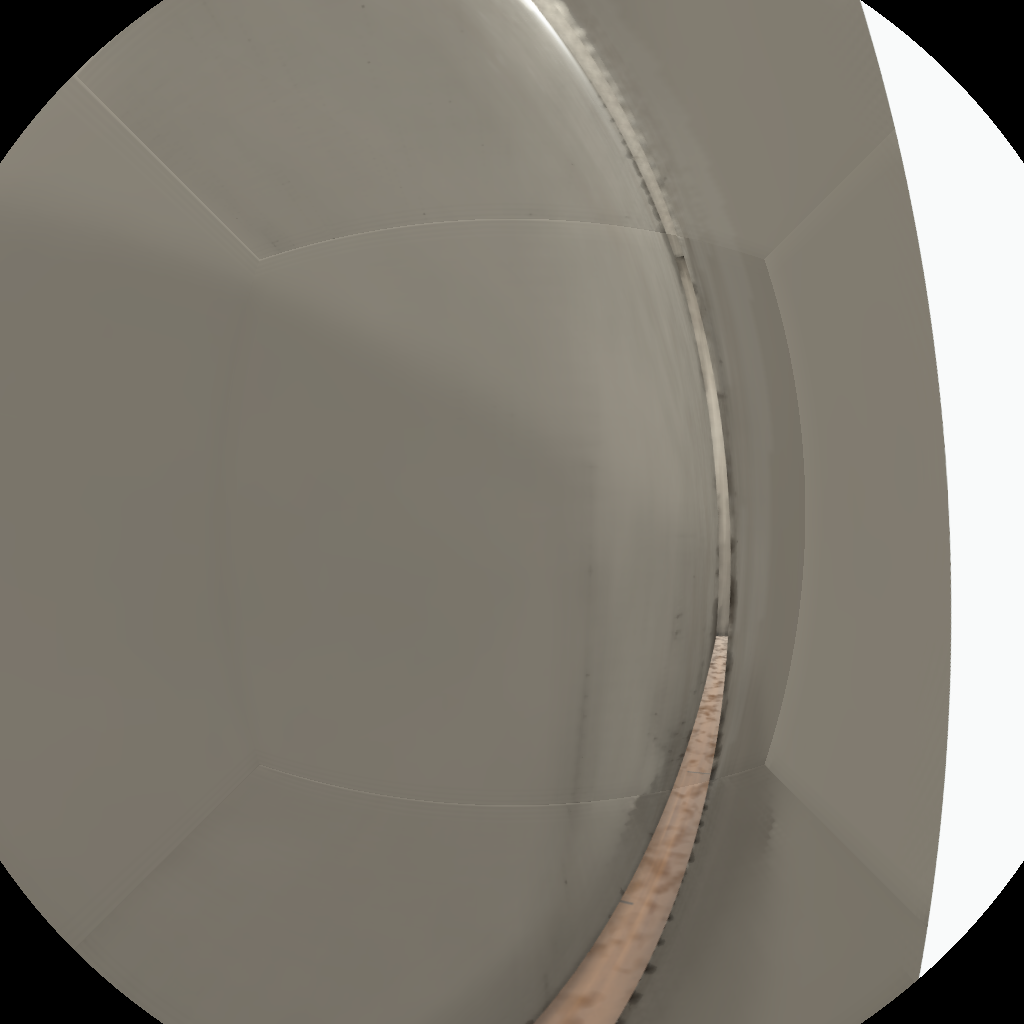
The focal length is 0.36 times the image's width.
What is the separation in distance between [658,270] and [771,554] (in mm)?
920

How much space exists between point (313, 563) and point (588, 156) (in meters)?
0.55

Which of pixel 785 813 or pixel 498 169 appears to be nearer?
pixel 785 813

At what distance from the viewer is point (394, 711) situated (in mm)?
78

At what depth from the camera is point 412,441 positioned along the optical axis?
0.09m

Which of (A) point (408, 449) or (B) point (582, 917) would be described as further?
(B) point (582, 917)

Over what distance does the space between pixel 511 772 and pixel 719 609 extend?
2.47 meters

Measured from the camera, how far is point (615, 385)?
0.25 metres

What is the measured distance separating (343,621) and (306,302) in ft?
0.23

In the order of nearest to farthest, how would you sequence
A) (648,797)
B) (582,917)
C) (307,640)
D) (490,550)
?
(307,640) < (490,550) < (582,917) < (648,797)

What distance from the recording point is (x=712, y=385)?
2.27 metres

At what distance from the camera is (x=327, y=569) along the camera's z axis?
2.69 inches

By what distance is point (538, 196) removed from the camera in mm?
168

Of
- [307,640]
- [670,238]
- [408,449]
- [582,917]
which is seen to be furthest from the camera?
[670,238]

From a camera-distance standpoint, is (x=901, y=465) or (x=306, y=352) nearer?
(x=901, y=465)

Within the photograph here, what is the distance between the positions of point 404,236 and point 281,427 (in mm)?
70

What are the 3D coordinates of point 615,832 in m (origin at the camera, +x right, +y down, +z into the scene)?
(0.095, 0.295, 0.245)

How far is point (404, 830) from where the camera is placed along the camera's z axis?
0.07 m

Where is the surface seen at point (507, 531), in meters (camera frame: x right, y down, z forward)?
(-0.001, 0.006, 0.123)

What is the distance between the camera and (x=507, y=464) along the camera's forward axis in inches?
4.93

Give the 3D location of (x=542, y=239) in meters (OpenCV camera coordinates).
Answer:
(0.017, -0.148, 0.165)

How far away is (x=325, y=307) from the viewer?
6.7 cm

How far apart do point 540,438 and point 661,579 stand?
26.4cm
